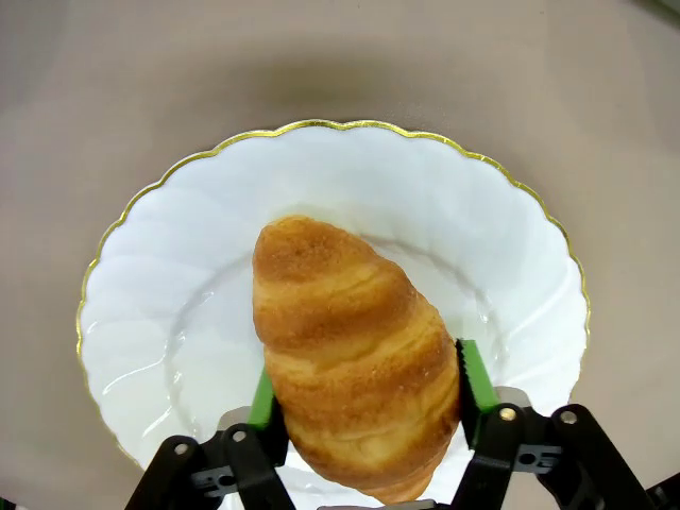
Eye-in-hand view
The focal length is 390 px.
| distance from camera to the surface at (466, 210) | 12.2 centimetres |
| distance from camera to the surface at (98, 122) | 11.5 centimetres |
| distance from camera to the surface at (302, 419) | 10.8 centimetres |
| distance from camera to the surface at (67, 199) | 12.5 centimetres |
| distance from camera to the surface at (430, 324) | 11.4 centimetres |
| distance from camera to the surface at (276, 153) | 11.2 centimetres |
